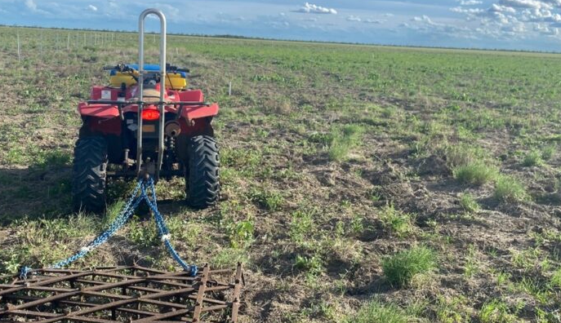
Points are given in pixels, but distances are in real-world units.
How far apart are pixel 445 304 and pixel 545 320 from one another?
782 millimetres

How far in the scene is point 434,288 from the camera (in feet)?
16.1

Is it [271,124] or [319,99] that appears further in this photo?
[319,99]

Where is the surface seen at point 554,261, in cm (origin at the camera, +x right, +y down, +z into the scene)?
(281, 103, 559)

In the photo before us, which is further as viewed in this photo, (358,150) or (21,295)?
(358,150)

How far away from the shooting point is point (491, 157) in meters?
10.2

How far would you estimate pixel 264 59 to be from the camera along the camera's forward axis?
38814 mm

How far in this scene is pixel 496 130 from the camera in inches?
519

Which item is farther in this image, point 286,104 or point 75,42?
point 75,42

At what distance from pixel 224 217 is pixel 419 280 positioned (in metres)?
2.49

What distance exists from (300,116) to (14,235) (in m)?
9.29

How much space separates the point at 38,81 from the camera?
59.6ft

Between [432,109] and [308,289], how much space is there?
509 inches

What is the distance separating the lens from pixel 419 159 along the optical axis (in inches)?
384

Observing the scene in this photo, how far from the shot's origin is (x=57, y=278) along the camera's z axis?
14.2 ft

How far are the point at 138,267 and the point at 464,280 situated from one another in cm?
287

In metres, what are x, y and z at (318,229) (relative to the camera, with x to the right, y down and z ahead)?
(0.43, 0.77, 6.36)

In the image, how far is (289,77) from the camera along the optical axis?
1001 inches

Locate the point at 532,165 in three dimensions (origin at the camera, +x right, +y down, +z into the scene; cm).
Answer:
(439, 7, 957)

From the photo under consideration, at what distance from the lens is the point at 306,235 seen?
6174 mm

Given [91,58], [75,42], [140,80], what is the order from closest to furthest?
[140,80]
[91,58]
[75,42]

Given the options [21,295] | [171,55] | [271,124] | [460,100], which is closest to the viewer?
[21,295]

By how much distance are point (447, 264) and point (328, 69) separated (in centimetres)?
2718
